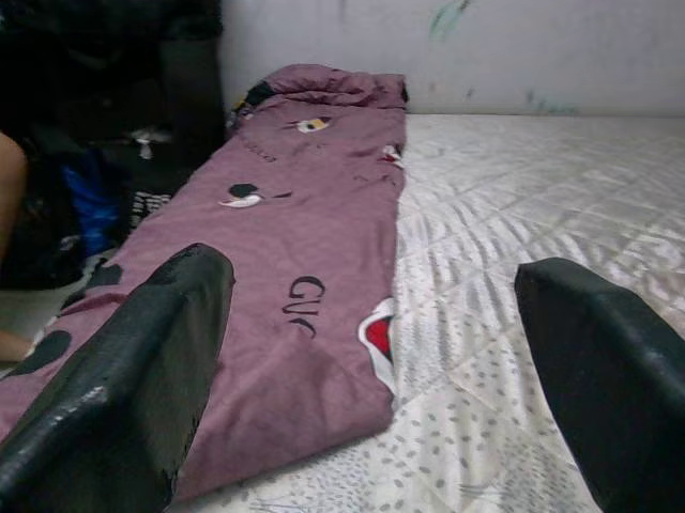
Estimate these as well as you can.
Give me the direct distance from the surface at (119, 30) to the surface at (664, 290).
A straight line from the surface at (119, 30) to the surface at (664, 290) would be 45.1 in long.

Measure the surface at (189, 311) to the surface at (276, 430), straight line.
The real-world distance between the surface at (189, 311) and the surface at (276, 430) is approximately 11.7 in.

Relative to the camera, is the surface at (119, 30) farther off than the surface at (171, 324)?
yes

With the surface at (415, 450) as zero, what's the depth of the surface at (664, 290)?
The front-to-back separation from the surface at (415, 450) back to the surface at (664, 290) is 7.6 in.

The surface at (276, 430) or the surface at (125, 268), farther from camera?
Of the pair the surface at (276, 430) and the surface at (125, 268), the one farther out is the surface at (125, 268).

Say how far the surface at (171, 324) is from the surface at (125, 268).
In the real scene, the surface at (171, 324) and the surface at (125, 268) are separated by 23.6 in, point to point.

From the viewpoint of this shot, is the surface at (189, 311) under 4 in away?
yes

